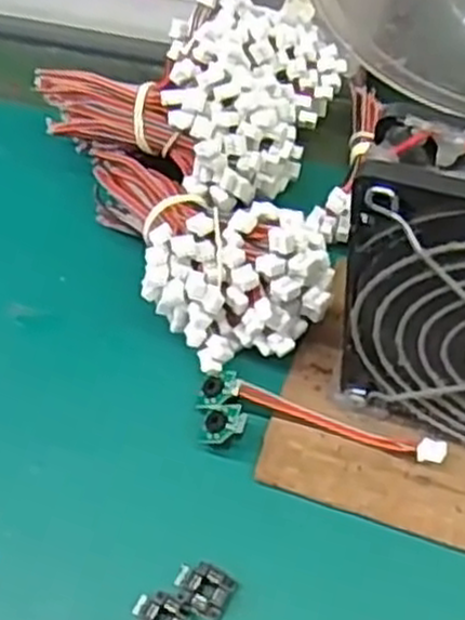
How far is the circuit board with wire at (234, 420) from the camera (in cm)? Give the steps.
Edge pixels: (203, 424), (447, 443)
Real size ≈ 8.4 cm
Size in the image = √((447 − 203)² + (443 − 424)²) = 245 px
Focal length ≈ 830 px
Depth = focal length × real size / size in the image = 830 × 8.4 / 245 = 28.5 cm
